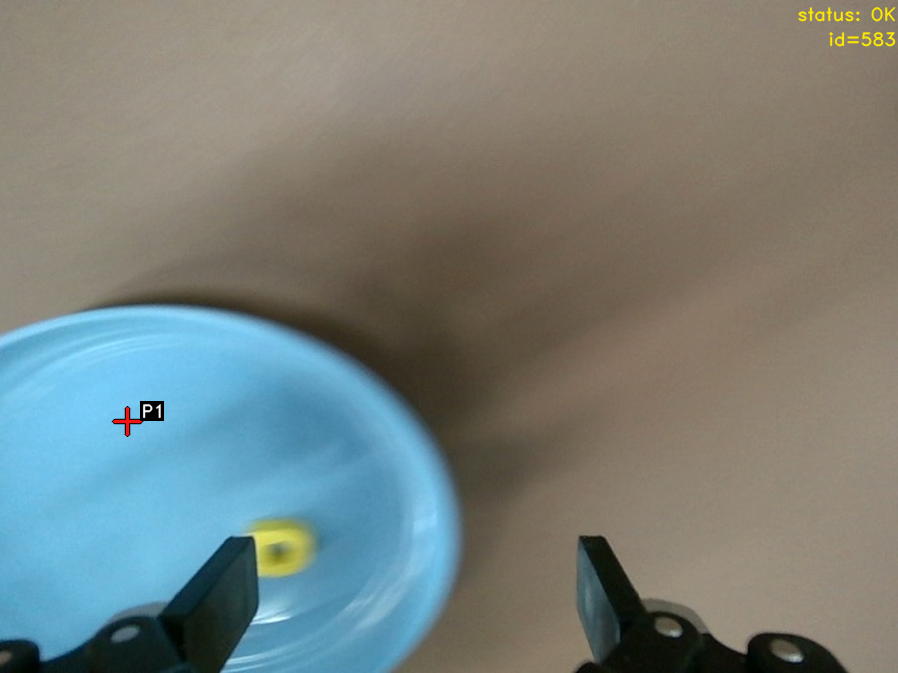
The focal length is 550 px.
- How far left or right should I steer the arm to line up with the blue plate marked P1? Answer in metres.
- 0.108 m to the left
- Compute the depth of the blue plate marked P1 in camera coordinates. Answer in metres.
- 0.196 m
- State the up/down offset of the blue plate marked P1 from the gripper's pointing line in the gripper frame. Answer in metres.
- 0.031 m up
